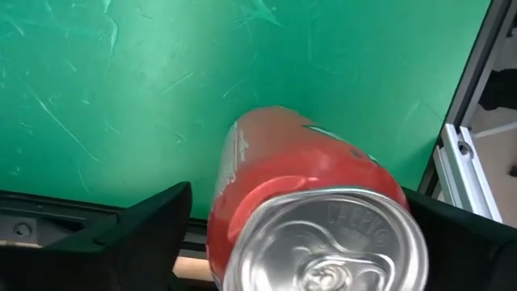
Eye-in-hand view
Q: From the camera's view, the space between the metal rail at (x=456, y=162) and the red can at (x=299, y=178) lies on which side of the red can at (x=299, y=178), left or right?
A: right
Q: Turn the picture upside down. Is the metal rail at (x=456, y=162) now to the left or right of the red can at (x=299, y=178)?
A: left
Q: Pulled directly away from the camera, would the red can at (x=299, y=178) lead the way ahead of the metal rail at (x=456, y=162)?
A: no
